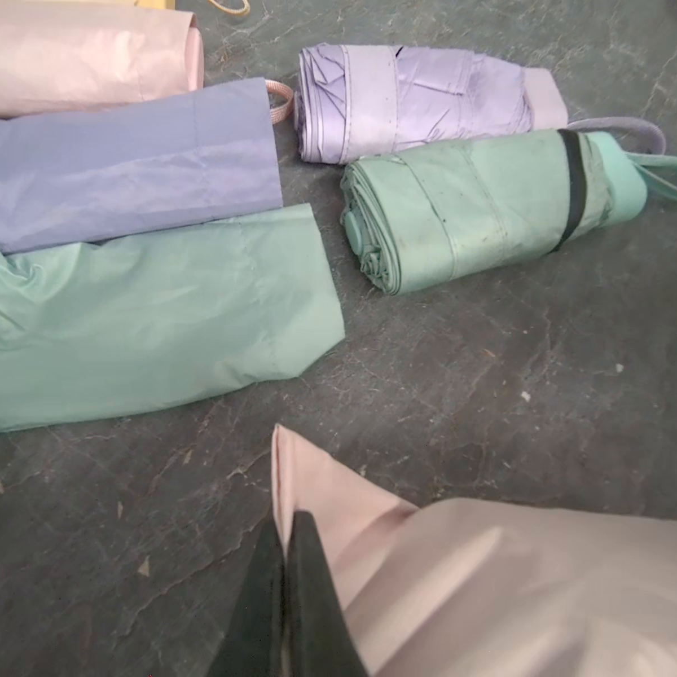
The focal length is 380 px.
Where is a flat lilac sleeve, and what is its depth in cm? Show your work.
Position in the image: (117, 170)
Opposite edges: (96, 110), (116, 236)
Span in pixels = √((116 − 96)² + (236 − 110)²) = 128 px
True span ≈ 6.7 cm
Distance from the camera = focal length × true span / span in pixels = 380 × 6.7 / 128 = 19.9 cm
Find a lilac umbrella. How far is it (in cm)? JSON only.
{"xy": [417, 100], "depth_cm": 20.9}
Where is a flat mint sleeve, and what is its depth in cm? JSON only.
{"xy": [146, 328], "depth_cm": 18.3}
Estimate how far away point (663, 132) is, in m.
0.252
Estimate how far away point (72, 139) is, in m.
0.197
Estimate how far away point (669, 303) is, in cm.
20.3
